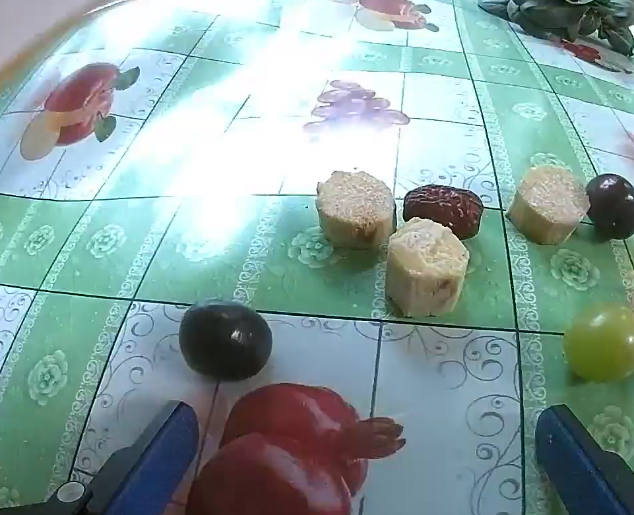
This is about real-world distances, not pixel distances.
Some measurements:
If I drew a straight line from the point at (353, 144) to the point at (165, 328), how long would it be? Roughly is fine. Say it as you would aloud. twelve centimetres
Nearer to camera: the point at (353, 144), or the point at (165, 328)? the point at (165, 328)
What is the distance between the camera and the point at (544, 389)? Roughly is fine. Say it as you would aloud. eleven centimetres
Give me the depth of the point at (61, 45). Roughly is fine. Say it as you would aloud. twenty-seven centimetres
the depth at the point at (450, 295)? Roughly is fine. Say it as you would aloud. twelve centimetres
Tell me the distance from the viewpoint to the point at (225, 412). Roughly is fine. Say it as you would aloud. twelve centimetres
